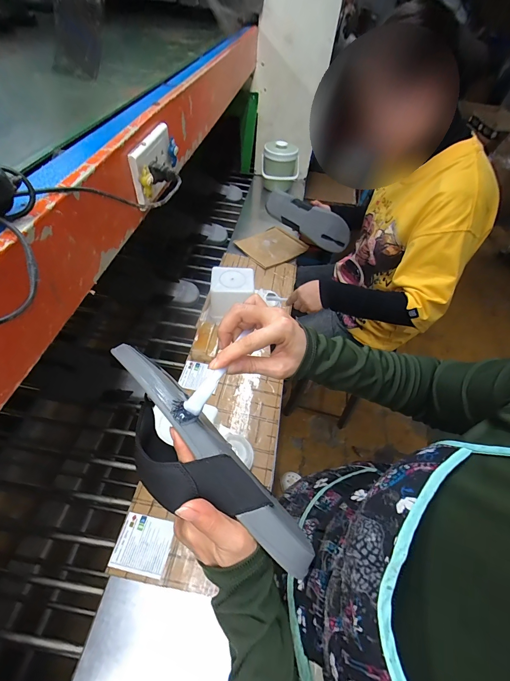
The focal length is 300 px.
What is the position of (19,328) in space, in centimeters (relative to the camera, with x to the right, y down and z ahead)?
(-19.2, -1.0, 24.2)

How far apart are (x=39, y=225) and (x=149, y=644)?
0.562 m

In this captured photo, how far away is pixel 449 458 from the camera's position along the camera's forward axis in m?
0.234

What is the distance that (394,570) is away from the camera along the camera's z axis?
182 mm

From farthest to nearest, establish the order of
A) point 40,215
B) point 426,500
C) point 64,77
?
1. point 64,77
2. point 40,215
3. point 426,500

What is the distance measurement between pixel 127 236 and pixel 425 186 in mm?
615

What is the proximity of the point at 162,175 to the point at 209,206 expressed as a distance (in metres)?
0.900

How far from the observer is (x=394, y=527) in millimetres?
207

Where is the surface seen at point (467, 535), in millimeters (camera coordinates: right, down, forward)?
(132, 121, 184)

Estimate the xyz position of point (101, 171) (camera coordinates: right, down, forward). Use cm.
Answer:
(-15.8, -17.4, 30.7)

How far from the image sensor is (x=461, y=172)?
586 millimetres

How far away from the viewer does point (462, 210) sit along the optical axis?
0.569 m

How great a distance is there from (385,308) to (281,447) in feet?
3.065

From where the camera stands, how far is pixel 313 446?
56.29 inches

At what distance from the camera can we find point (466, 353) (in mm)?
1955

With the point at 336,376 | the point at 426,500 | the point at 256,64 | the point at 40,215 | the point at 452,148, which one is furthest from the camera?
the point at 256,64

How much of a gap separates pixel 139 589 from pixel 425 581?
45.4 centimetres

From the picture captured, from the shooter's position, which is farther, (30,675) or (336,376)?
(30,675)

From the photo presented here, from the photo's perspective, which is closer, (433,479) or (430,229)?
(433,479)

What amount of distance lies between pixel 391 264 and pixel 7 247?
2.476ft

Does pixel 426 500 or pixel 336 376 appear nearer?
pixel 426 500

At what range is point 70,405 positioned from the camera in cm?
79.3

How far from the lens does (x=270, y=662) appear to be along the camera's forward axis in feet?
0.745
